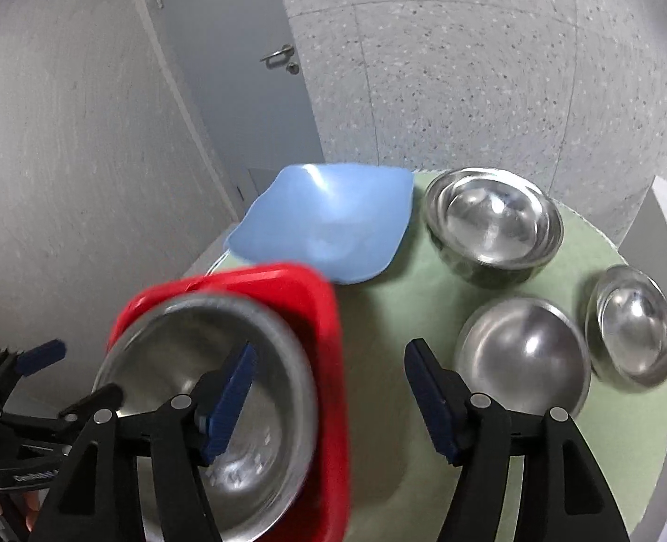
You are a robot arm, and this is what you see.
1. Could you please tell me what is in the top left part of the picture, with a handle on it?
A grey door
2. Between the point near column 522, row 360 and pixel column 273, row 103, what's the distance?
Approximately 49.9 in.
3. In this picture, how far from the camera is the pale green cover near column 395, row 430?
Approximately 8.0 in.
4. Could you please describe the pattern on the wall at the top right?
Speckled, with thin seam lines
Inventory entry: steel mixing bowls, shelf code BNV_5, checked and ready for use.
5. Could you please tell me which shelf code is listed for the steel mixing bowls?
BNV_5
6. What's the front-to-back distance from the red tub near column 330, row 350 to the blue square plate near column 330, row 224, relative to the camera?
Approximately 7.0 in.
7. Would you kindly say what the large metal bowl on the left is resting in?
The large metal bowl is in the red plastic basin.
